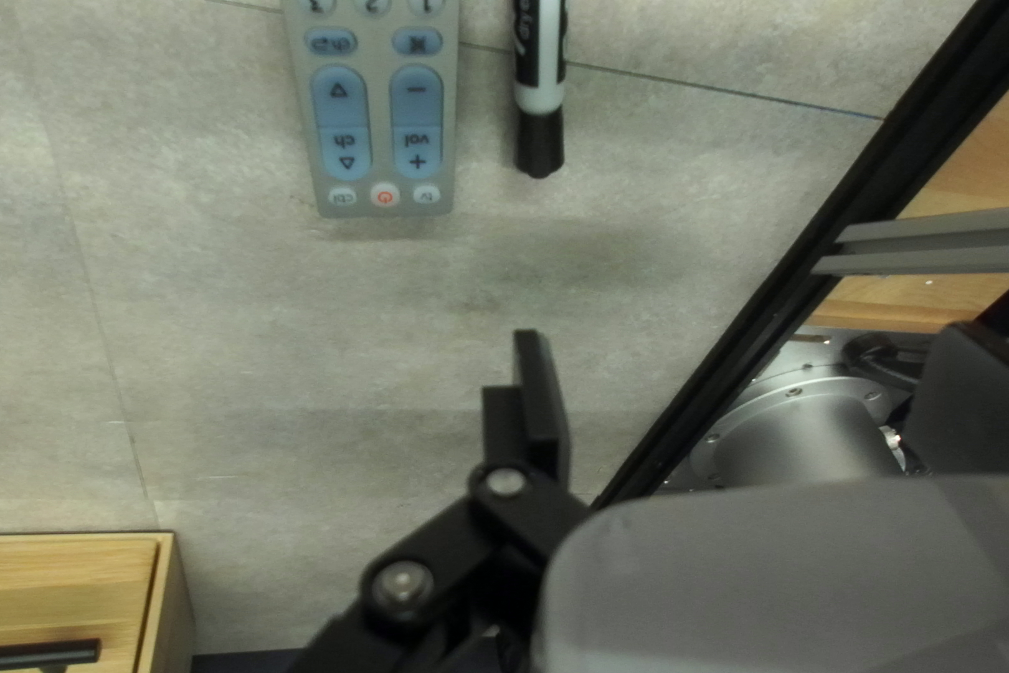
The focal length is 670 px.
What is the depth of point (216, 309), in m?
0.29
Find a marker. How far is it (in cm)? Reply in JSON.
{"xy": [540, 82], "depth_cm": 20.7}
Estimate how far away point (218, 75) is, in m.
0.21
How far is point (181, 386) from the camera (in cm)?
32.6
